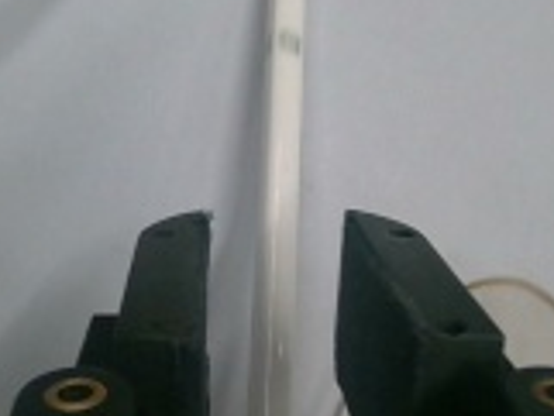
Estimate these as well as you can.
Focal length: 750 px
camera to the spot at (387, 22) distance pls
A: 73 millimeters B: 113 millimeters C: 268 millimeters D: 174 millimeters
D
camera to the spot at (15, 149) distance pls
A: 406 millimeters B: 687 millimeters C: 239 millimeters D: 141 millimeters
D
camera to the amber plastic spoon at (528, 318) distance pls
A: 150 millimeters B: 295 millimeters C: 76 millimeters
A
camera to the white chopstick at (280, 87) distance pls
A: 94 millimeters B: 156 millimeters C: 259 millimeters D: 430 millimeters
B
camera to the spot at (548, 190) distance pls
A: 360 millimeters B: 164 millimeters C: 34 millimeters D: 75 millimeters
B
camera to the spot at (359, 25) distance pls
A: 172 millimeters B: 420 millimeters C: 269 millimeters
A
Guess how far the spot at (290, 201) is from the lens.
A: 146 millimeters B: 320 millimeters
A
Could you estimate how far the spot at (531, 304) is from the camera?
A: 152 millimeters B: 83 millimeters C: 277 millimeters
A
